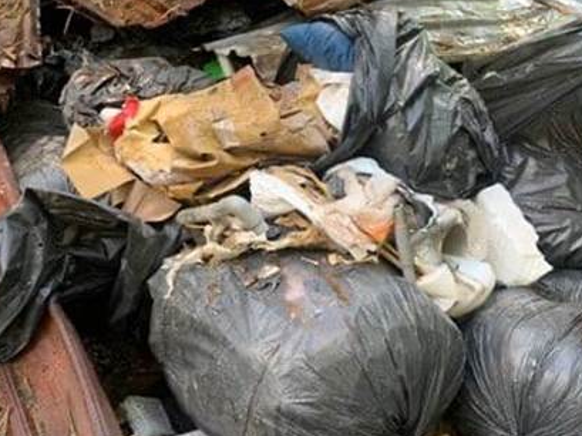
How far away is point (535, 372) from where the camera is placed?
7.82ft

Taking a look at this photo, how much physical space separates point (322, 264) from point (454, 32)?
125 cm

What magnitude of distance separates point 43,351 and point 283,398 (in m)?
0.70

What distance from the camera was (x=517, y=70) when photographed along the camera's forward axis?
2940 mm

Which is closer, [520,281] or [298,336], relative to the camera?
[298,336]

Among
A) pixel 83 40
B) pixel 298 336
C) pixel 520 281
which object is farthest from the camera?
pixel 83 40

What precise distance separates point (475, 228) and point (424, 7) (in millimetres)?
1008

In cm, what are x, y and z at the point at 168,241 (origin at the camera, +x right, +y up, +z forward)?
(-32, -6, 254)

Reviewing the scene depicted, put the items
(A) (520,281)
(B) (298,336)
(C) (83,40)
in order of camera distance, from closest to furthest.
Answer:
(B) (298,336) → (A) (520,281) → (C) (83,40)

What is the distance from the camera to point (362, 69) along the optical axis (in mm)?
2729

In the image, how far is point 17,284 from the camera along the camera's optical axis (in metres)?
2.47

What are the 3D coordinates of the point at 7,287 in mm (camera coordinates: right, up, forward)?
(-720, -176, 2453)

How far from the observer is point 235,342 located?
2.24m

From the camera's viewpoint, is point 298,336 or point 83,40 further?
point 83,40

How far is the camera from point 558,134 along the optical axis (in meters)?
2.99

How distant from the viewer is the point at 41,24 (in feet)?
12.5

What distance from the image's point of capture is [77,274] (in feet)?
8.47

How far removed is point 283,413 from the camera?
2.15 meters

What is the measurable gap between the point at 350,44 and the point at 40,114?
115 centimetres

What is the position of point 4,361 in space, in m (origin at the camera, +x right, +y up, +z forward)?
(-0.74, -0.37, 2.49)

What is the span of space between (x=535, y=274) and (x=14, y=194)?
153 cm

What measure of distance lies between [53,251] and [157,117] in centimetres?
50
